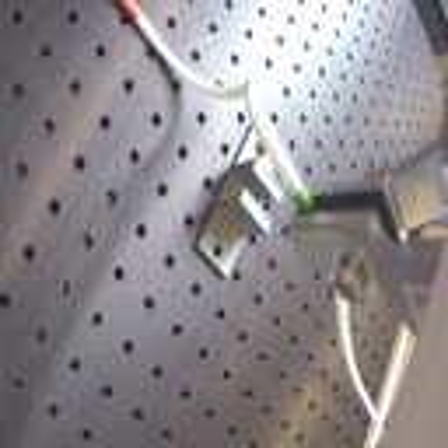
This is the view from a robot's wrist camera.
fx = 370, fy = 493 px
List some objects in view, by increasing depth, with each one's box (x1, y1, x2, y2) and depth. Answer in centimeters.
1. white cable: [136, 14, 252, 98], 22.1 cm
2. silver metal bracket: [196, 130, 284, 276], 25.0 cm
3. white cable: [364, 322, 416, 448], 40.0 cm

